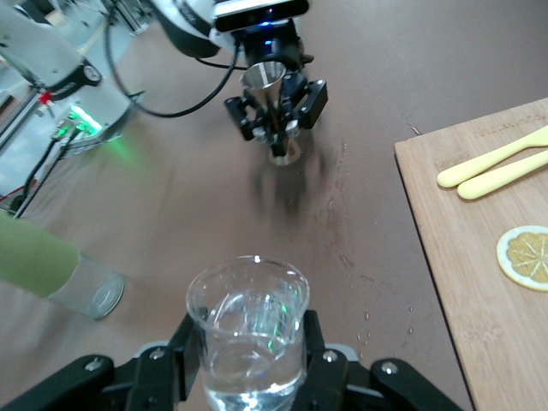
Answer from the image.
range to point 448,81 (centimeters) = 46
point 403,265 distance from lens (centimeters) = 34
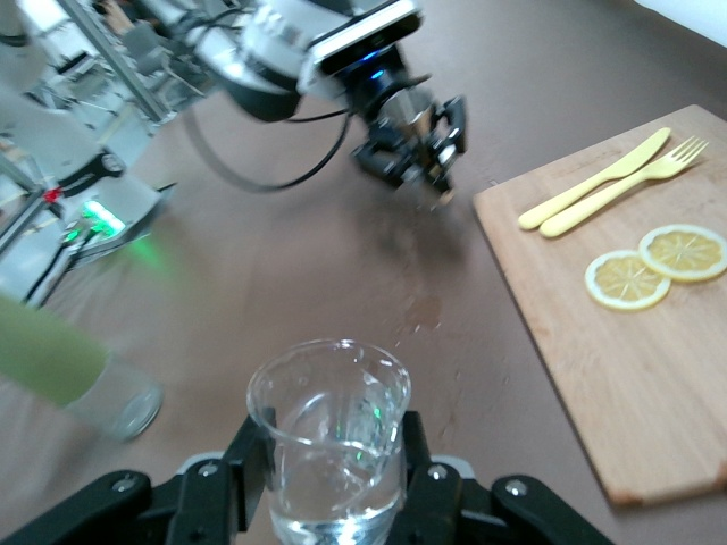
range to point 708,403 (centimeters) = 27
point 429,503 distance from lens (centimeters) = 10
